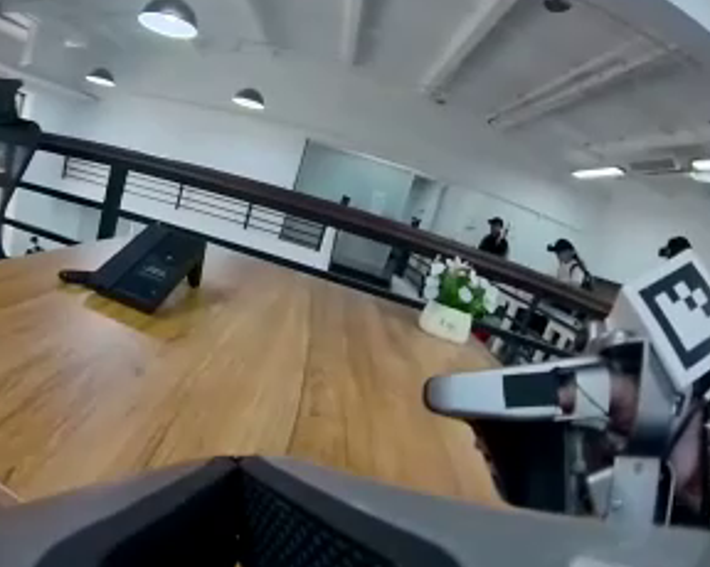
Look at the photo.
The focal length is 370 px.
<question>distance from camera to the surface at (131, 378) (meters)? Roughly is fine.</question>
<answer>0.34 m</answer>
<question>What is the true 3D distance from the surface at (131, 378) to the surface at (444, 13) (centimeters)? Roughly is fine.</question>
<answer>493 cm</answer>
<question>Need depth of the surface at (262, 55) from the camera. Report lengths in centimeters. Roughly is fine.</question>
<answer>511 cm</answer>
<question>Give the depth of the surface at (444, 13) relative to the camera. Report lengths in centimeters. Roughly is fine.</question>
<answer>388 cm</answer>
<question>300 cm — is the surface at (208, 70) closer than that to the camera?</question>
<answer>No</answer>
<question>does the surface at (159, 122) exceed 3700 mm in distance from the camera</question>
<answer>Yes</answer>
